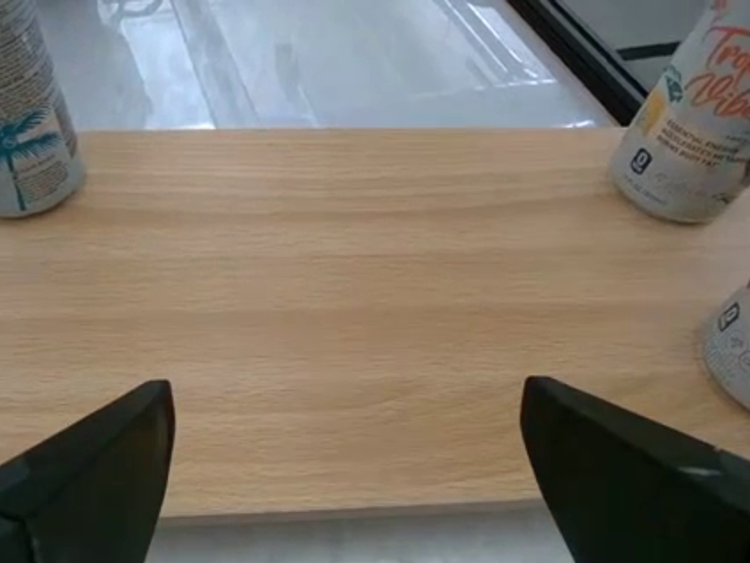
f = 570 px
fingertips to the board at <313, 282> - 0.14 m.
